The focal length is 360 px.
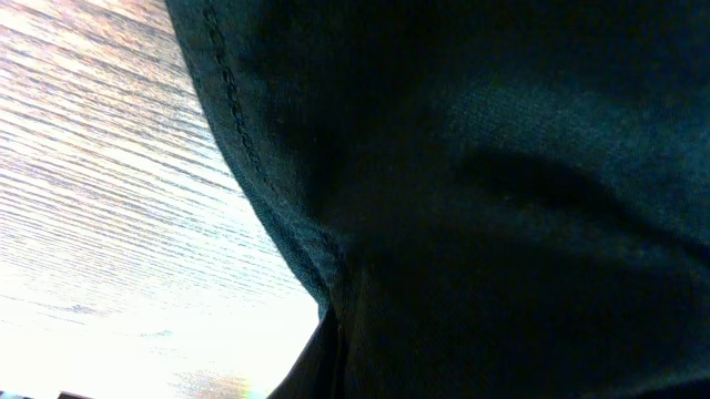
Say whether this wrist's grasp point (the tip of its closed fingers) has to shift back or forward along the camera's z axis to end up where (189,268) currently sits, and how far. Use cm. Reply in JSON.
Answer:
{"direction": "forward", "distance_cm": 2.2}

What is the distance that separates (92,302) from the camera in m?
0.150

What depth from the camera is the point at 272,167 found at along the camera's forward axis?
7.9cm

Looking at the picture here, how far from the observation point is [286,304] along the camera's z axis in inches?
4.96

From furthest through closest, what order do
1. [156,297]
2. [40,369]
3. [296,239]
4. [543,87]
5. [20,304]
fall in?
[40,369] → [20,304] → [156,297] → [296,239] → [543,87]

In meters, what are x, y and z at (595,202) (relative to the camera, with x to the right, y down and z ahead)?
(0.047, 0.000, 0.071)

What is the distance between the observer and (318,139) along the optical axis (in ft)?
0.238

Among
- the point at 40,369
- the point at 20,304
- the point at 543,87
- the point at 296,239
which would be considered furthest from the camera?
the point at 40,369

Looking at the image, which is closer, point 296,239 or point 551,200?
point 551,200

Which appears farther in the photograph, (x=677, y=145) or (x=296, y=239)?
(x=296, y=239)

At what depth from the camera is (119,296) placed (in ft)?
0.468

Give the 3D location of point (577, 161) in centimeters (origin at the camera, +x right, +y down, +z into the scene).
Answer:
(4.0, -0.7, 6.5)

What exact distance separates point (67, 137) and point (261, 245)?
53 millimetres

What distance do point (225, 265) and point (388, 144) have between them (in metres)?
0.071

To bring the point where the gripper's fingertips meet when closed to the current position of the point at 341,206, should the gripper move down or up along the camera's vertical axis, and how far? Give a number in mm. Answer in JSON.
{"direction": "up", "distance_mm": 32}

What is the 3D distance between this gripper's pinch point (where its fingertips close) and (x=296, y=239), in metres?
0.028

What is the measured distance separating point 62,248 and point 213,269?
0.055 metres

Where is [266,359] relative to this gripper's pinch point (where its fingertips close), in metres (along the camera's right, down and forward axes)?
(-0.041, 0.041, 0.073)

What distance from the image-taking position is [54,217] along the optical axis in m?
0.109

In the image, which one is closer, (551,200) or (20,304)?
(551,200)

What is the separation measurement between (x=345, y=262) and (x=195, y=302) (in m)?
0.075

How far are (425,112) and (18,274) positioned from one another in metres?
0.172

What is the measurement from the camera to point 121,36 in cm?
6.3

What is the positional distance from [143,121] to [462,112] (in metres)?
0.065

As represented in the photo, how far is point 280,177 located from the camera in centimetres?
8.0

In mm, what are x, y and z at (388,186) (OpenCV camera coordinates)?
(7, -3, 76)

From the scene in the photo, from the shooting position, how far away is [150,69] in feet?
0.220
